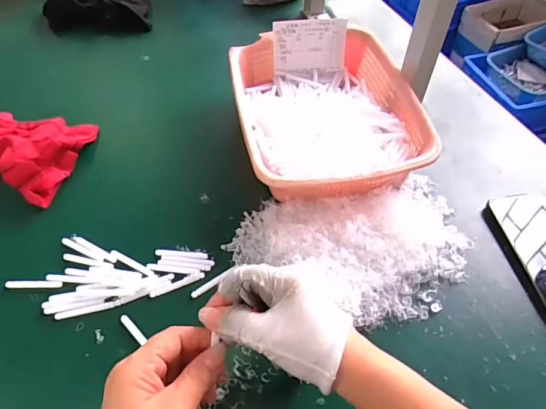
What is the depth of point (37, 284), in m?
0.441
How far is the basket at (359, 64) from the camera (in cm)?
54.6
